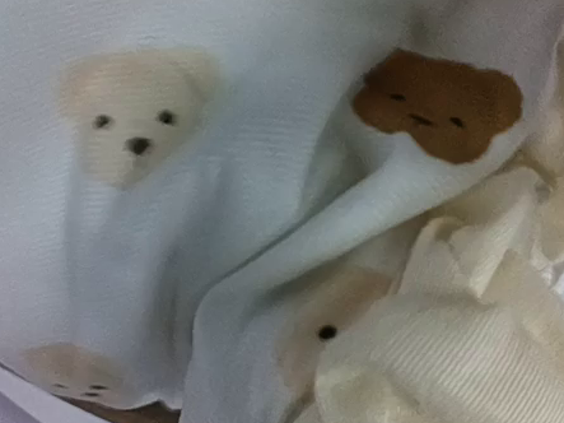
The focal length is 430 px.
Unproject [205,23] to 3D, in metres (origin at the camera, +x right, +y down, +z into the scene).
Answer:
(-0.015, -0.037, 0.080)

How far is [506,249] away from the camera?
0.216 feet

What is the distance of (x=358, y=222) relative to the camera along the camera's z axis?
0.256 ft

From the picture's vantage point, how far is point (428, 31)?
9.1cm

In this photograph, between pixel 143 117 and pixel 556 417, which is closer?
pixel 556 417

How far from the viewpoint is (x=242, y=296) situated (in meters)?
0.085

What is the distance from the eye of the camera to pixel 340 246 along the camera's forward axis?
0.079m

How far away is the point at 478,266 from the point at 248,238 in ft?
0.145

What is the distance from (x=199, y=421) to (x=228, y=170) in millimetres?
50

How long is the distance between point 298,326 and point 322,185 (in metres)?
0.028

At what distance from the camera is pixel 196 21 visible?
0.261 feet

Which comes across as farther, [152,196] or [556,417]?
[152,196]

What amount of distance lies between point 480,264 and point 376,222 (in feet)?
0.070

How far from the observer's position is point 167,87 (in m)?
0.083

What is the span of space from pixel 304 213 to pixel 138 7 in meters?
0.053

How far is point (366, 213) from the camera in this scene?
0.255 feet

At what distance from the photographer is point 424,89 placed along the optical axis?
87 mm

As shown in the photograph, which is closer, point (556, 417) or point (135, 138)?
point (556, 417)

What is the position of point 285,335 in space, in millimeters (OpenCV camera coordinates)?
(1, 22, 74)

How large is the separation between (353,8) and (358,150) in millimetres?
33

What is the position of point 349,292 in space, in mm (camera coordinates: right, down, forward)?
(12, 14, 74)
